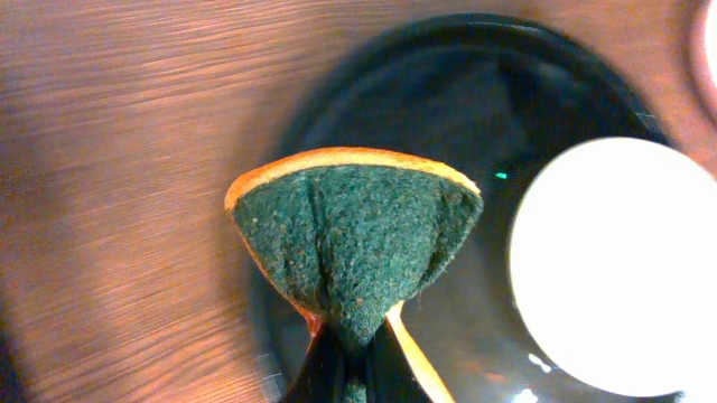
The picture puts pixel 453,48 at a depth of 279 mm.
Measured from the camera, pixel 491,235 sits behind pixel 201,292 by 50 mm.
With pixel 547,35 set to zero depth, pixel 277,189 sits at -208 mm.
